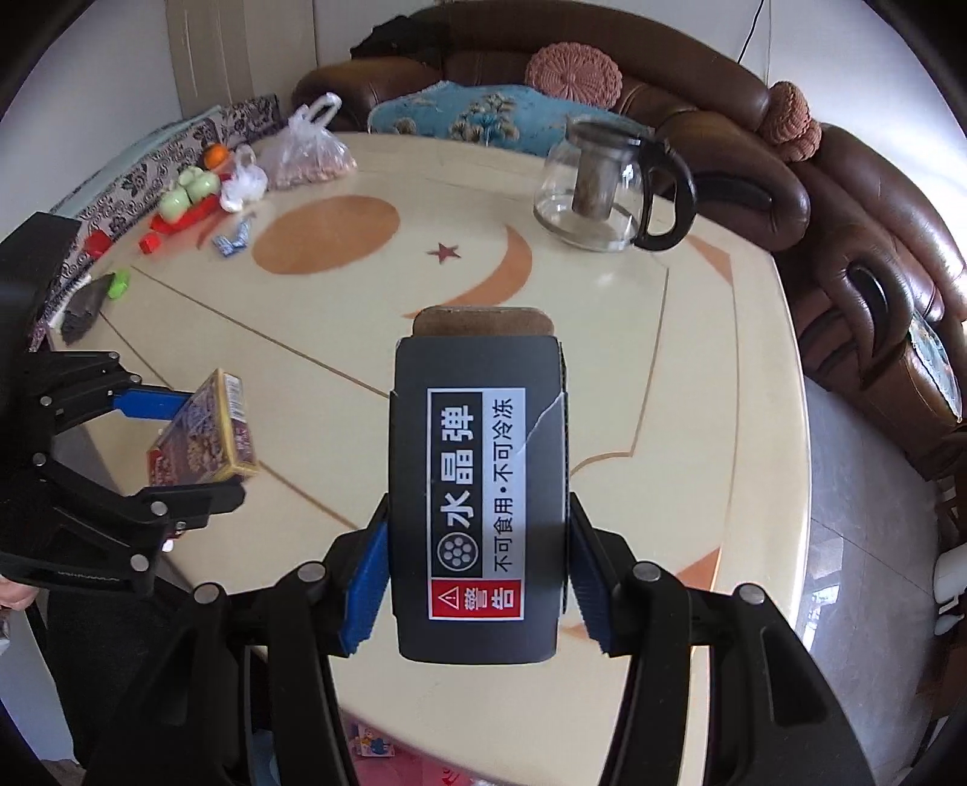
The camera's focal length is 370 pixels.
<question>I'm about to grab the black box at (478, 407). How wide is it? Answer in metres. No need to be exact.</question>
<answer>0.05</answer>
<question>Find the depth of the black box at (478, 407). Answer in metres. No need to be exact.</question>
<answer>0.10</answer>
